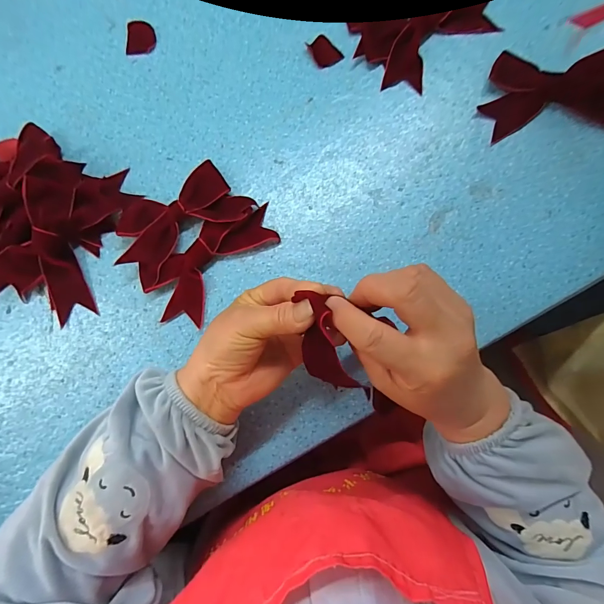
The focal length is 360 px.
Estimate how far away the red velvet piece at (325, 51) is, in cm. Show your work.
Opposite edges: (316, 37), (336, 64)
True span ≈ 3.5 cm
Apparent span = √((336 - 316)² + (64 - 37)²) = 34 px
Distance = focal length × true span / apparent span = 360 × 3.5 / 34 = 37.1 cm
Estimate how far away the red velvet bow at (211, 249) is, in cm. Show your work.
Opposite edges: (267, 203), (160, 319)
True span ≈ 15.4 cm
Apparent span = √((267 - 160)² + (319 - 203)²) = 158 px
Distance = focal length × true span / apparent span = 360 × 15.4 / 158 = 35.1 cm
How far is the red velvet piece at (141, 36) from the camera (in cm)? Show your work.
Opposite edges: (140, 20), (140, 55)
True span ≈ 3.9 cm
Apparent span = 55 - 20 = 35 px
Distance = focal length × true span / apparent span = 360 × 3.9 / 35 = 40.1 cm
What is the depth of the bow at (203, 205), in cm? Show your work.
Opposite edges: (115, 264), (224, 179)
True span ≈ 13.7 cm
Apparent span = √((224 - 115)² + (264 - 179)²) = 138 px
Distance = focal length × true span / apparent span = 360 × 13.7 / 138 = 35.7 cm
